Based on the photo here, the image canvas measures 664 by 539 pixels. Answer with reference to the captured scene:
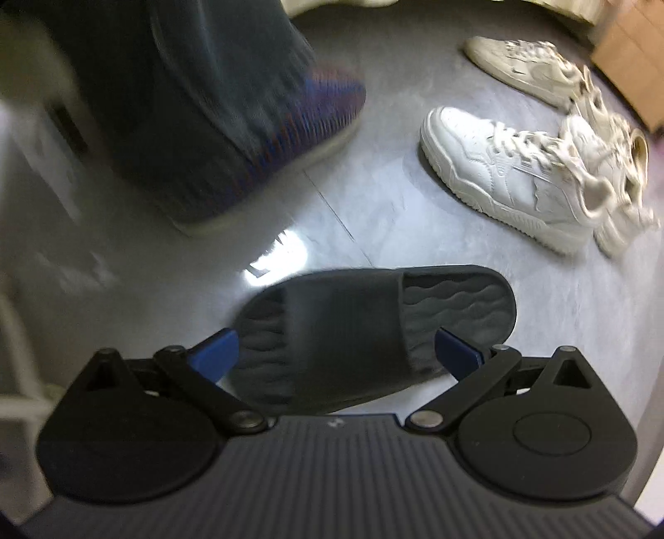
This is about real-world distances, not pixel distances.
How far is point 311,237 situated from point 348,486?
293mm

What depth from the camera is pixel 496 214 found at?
33.8 centimetres

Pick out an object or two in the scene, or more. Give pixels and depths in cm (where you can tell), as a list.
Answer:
- grey floor (415,241): 34.6 cm
- black slide sandal (374,332)

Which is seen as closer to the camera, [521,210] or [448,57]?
[521,210]

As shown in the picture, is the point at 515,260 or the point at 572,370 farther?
the point at 515,260

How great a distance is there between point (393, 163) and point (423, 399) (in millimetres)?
281

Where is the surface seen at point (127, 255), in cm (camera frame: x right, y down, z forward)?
(-22.7, -0.1, 28.3)

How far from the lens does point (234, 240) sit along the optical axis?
1.011ft

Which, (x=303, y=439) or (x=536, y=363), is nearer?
(x=303, y=439)

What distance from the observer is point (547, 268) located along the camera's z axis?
0.36m

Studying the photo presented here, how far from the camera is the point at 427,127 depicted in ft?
1.12

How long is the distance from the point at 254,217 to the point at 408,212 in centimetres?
17.8

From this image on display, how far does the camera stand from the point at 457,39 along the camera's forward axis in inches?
21.70

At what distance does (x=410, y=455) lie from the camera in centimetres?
4.7

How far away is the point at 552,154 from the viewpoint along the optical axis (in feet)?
0.88

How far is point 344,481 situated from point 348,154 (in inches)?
14.72

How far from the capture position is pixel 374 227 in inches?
13.60

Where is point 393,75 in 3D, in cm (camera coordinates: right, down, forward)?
(10.0, -30.7, 45.3)
